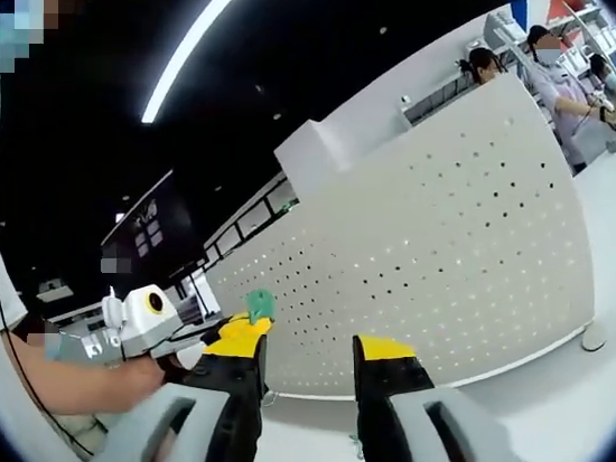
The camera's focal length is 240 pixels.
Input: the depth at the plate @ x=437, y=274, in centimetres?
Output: 26.2 centimetres
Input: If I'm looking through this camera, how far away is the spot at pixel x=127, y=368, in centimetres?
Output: 17.1 centimetres
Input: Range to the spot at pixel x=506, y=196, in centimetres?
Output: 19.8 centimetres
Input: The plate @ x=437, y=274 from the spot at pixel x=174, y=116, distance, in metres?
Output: 2.598 metres
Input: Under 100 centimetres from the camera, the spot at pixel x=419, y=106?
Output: no
